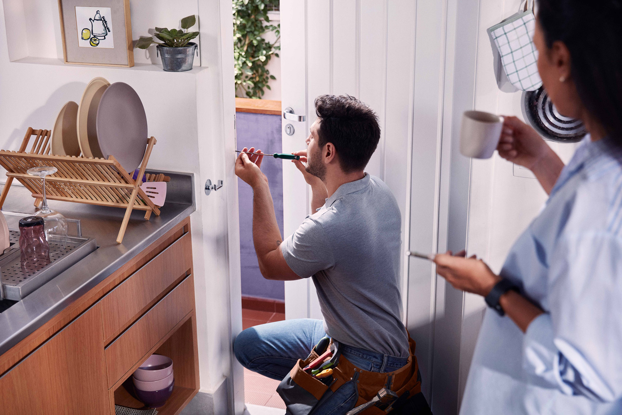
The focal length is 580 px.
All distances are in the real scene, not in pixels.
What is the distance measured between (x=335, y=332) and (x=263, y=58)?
4502mm

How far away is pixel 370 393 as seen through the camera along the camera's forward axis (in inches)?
70.1

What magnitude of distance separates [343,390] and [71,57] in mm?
1409

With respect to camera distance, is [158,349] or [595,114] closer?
[595,114]

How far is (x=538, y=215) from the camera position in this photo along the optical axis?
3.06 feet

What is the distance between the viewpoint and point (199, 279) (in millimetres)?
2109

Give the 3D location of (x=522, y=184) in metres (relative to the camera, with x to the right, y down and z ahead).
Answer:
(0.67, -0.07, 1.85)

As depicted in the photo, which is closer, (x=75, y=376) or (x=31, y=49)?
(x=75, y=376)

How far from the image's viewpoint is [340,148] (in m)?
1.79

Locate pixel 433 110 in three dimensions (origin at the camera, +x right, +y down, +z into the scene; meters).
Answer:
(0.40, -0.32, 1.92)

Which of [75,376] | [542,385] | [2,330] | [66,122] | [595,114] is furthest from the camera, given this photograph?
[66,122]

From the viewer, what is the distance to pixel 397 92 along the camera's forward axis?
1.97m

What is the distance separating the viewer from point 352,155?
5.85 feet

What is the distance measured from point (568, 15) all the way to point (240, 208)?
241 centimetres

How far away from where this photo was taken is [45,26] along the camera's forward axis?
6.59 feet

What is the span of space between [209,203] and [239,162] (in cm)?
17

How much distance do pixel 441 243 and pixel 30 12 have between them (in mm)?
1628

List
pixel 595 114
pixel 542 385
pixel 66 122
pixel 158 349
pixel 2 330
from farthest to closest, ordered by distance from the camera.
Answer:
pixel 158 349 → pixel 66 122 → pixel 2 330 → pixel 542 385 → pixel 595 114

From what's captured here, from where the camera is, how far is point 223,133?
1.96m

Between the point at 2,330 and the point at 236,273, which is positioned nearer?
the point at 2,330

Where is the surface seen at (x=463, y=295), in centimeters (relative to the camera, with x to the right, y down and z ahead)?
(53, 30, 202)

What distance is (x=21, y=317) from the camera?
1297 mm

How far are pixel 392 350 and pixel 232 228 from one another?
74 centimetres
